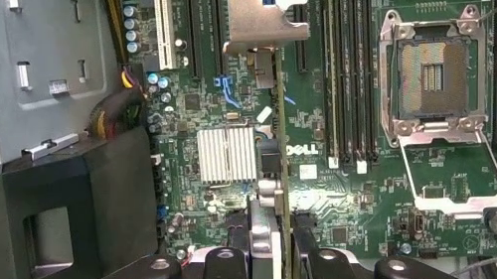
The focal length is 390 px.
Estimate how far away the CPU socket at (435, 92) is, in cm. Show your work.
Real span ≈ 13.6 cm
Edges: (425, 21), (454, 215)
Span in pixels = √((454 - 425)² + (215 - 21)²) = 196 px
Depth = focal length · real span / span in pixels = 390 · 13.6 / 196 = 27.1 cm
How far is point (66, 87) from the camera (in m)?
0.231
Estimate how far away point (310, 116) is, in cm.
30.1
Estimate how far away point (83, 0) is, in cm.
25.8
